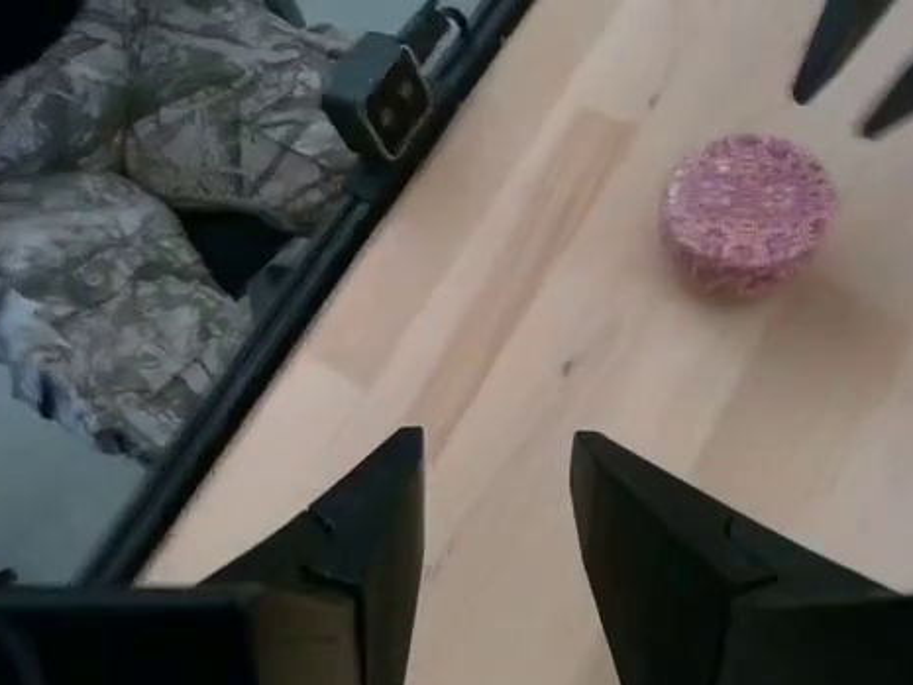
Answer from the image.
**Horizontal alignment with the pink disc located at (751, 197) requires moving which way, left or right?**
Right.

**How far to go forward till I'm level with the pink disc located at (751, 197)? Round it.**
Approx. 17 centimetres.

